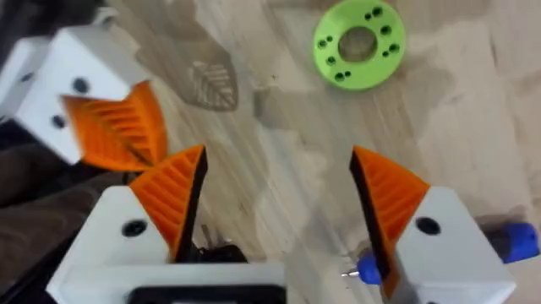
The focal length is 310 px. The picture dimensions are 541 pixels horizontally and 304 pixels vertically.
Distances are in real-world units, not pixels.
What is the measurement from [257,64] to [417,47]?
16.7 cm

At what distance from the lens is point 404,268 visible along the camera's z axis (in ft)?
0.332

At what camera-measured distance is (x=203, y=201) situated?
450 mm

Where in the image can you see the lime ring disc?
(359, 44)

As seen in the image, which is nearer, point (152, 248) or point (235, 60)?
point (152, 248)

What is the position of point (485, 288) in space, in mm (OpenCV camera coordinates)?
(66, 44, 97)

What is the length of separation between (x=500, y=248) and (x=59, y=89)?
0.446 metres

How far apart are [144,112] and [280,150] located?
207 millimetres

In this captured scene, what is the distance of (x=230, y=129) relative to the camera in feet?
1.280

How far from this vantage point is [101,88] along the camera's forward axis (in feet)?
0.643

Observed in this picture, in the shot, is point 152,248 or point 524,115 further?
point 524,115

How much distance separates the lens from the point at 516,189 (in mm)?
350

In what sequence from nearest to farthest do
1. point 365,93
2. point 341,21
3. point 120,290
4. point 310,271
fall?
1. point 120,290
2. point 341,21
3. point 365,93
4. point 310,271

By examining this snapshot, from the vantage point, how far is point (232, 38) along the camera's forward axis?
1.122 ft

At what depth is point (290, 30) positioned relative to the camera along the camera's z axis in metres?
0.327

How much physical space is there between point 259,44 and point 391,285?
0.942 ft

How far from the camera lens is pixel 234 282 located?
0.094 m

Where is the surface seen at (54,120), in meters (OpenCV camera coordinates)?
(-0.152, -0.019, 0.214)
